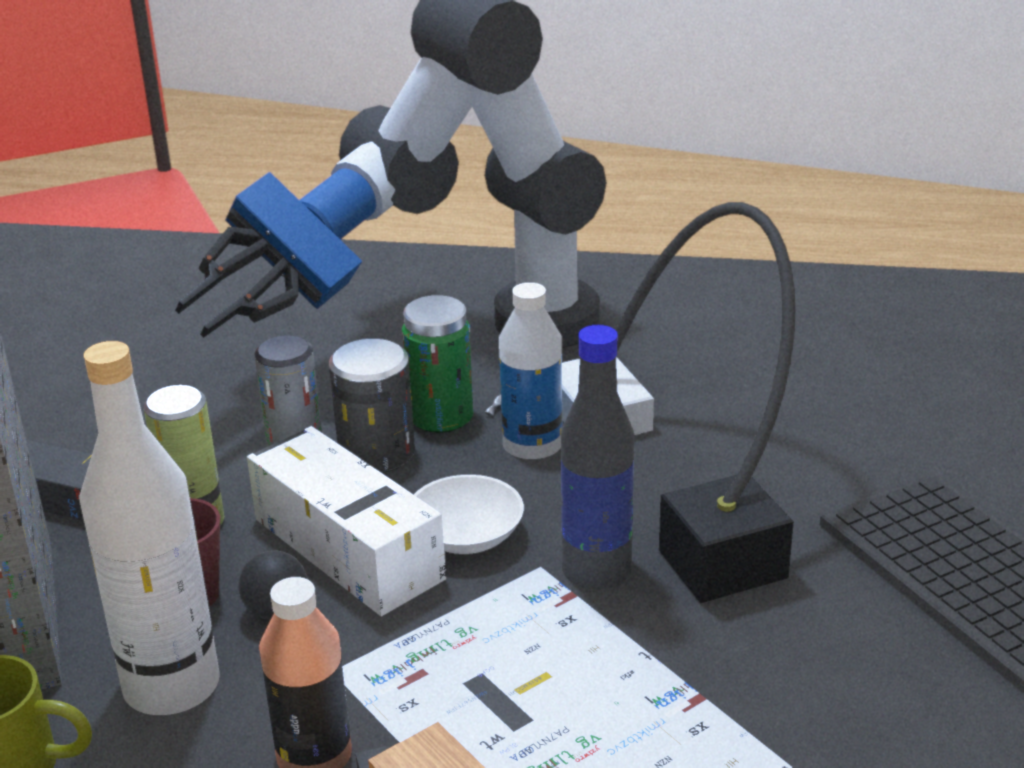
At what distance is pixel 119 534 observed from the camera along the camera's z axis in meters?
1.04

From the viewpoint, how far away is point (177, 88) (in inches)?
184.00

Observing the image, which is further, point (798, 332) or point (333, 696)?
point (798, 332)

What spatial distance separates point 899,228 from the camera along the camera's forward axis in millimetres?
3685

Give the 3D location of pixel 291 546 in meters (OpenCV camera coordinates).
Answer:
(-0.196, 0.144, 1.306)

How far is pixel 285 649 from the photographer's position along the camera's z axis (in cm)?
101.5

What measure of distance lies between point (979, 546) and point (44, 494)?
2.734 ft

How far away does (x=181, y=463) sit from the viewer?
1.27m

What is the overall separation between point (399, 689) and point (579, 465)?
0.743 ft

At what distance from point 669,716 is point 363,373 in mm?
431

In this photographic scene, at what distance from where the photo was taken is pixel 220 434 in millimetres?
1466

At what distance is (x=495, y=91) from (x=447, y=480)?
0.37m

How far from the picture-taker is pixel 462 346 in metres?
1.42

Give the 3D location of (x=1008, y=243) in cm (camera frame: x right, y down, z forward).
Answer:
(121.2, -34.3, 359.8)

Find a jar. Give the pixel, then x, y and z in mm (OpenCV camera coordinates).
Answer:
(438, 363), at (-70, -20, 1410)

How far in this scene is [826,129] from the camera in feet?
12.98

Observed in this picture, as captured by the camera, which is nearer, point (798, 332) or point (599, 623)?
point (599, 623)

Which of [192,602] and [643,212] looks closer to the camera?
[192,602]
